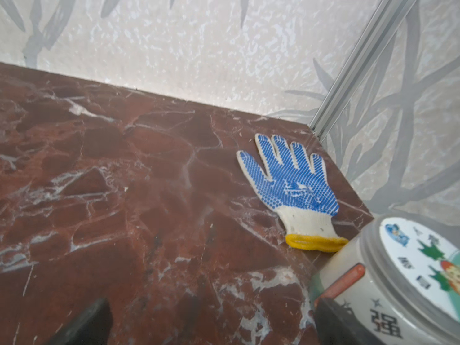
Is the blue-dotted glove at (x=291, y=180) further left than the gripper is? No
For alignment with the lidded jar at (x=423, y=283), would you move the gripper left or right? right
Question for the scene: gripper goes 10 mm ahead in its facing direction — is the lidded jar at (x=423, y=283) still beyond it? Yes
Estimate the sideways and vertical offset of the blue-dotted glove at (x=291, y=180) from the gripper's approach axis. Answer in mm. right 123; down 43
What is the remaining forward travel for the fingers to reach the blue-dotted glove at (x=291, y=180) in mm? 218
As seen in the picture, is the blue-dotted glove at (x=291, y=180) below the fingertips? No
